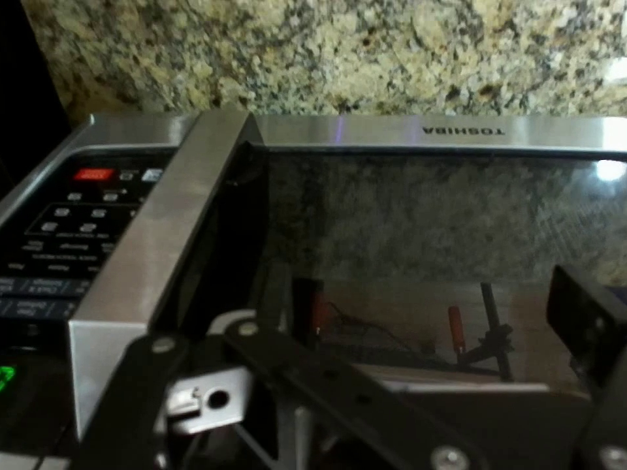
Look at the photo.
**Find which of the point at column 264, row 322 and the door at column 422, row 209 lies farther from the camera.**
the door at column 422, row 209

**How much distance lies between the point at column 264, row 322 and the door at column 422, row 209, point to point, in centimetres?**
15 centimetres

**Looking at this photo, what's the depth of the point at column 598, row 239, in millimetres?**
232 millimetres

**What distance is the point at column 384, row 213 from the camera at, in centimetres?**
25 centimetres

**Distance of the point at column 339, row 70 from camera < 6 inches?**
nope

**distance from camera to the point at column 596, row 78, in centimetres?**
31 centimetres

